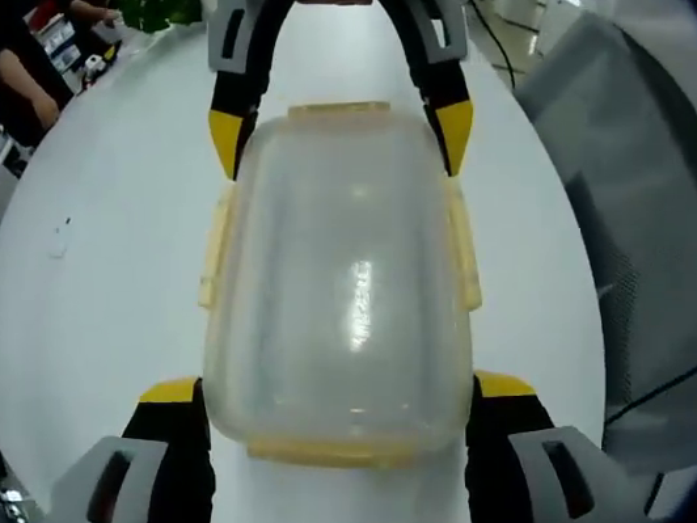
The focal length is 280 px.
What is the Euclidean distance between the spot at pixel column 109, row 323 and the long white table at column 105, row 236? Reply in plain English. Measured in 3D, the distance from the spot at pixel column 109, row 323 to the long white table at column 105, row 236 is 4.0 in.
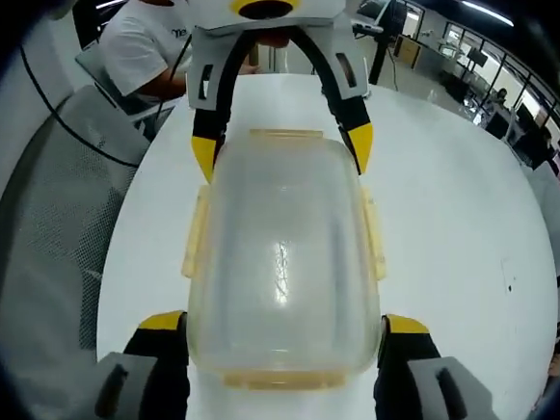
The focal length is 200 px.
What is the Euclidean distance between the spot at pixel column 207, row 104 and the spot at pixel column 379, row 164? Reply in plain English. Measured in 3D, the distance from the spot at pixel column 207, row 104 to the spot at pixel column 379, row 164 is 8.9 in.
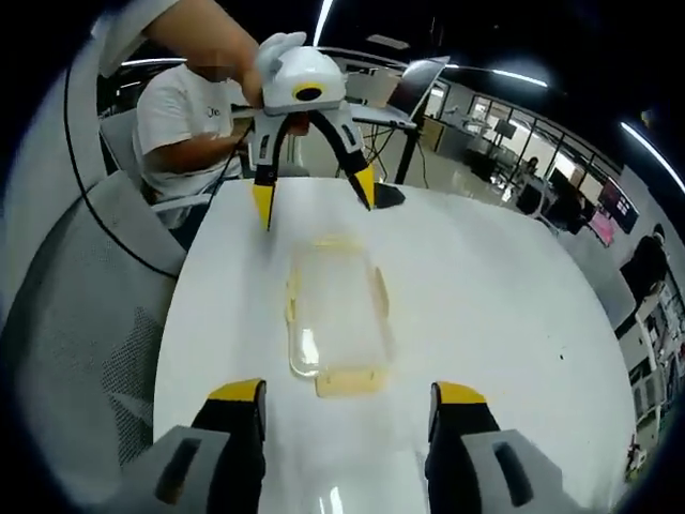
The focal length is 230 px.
What is the Euclidean distance between the bench at column 502, row 311 and the open laptop at column 419, row 86? Reply in plain English. Measured in 3D, the distance from the bench at column 502, row 311 to the open laptop at column 419, row 86 is 23.9 in.
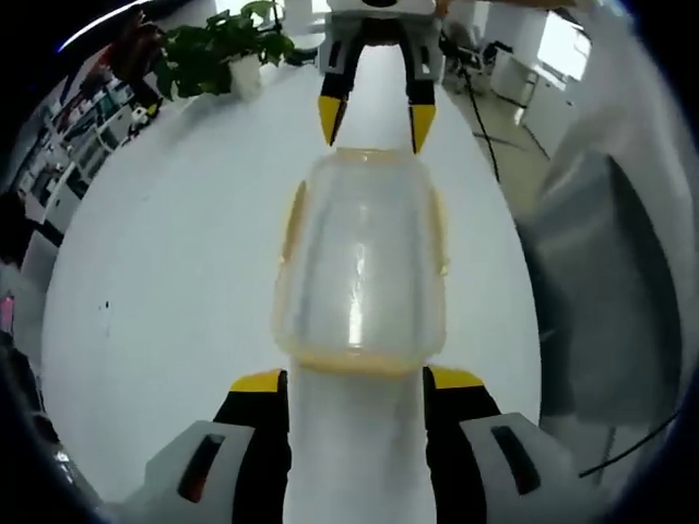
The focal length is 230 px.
What is the Euclidean distance between the white worktop at column 164, row 284 and the yellow latch at column 293, row 218? Reply in plain English. Measured in 3D, the distance from the white worktop at column 164, row 284 to the yellow latch at column 293, row 218 is 7.4 in.
